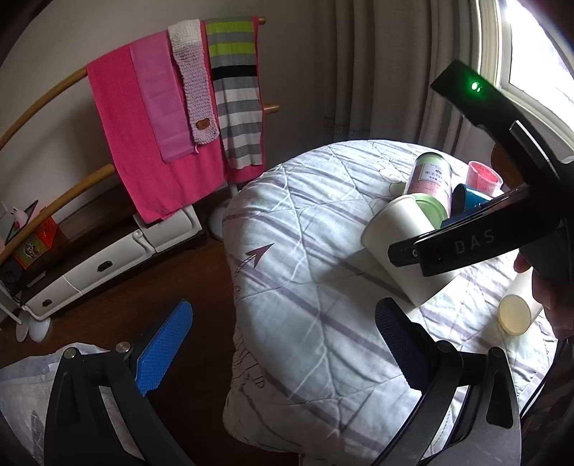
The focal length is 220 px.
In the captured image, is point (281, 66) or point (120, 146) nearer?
point (120, 146)

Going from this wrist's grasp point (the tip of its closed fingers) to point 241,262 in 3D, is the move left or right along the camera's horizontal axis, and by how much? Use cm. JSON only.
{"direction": "left", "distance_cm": 4.4}

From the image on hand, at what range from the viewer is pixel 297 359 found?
158 millimetres

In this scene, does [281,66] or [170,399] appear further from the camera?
[281,66]

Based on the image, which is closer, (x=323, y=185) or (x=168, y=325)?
(x=168, y=325)

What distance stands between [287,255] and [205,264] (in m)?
0.989

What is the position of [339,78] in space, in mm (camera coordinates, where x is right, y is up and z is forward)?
(310, 856, 948)

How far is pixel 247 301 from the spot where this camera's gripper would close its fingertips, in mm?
84

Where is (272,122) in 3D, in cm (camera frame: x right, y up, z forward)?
(-5.6, 69.7, 122.1)

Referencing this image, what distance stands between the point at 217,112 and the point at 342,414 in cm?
98.6

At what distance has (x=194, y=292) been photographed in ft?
3.287

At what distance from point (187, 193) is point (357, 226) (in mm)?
882

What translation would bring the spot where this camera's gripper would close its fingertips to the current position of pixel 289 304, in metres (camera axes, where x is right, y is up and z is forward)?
(0.007, -0.027, 0.063)

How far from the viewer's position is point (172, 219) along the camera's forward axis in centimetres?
100.0

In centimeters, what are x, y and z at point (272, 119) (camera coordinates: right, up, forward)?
(-5.6, 70.8, 121.3)

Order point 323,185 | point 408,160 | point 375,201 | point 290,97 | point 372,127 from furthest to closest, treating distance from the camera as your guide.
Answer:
point 290,97, point 372,127, point 408,160, point 323,185, point 375,201

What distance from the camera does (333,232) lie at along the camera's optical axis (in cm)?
24.7

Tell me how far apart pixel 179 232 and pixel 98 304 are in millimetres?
693

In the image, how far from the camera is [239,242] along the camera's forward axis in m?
0.262

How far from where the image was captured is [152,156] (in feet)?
2.471

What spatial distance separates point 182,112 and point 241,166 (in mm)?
386

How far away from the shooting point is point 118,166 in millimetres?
686

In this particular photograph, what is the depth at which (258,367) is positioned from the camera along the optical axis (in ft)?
0.549

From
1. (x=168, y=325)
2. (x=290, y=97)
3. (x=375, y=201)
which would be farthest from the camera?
(x=290, y=97)

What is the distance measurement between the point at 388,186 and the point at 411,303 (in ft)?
0.631

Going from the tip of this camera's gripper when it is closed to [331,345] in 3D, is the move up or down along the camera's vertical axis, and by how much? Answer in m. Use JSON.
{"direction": "down", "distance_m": 0.055}

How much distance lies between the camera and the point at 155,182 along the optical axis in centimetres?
81.9
